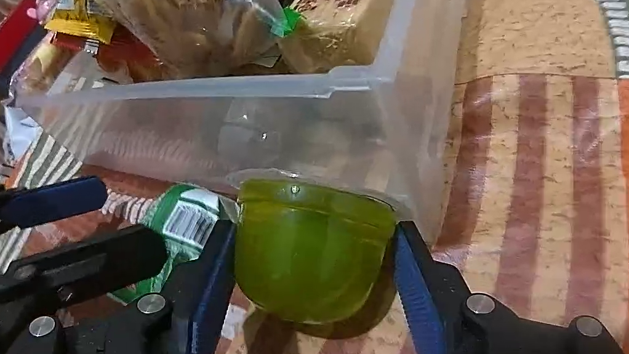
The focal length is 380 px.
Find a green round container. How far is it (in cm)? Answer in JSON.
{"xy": [311, 246], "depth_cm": 10.1}
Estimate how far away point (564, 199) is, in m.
0.11
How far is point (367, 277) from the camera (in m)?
0.10
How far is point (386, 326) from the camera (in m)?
0.11
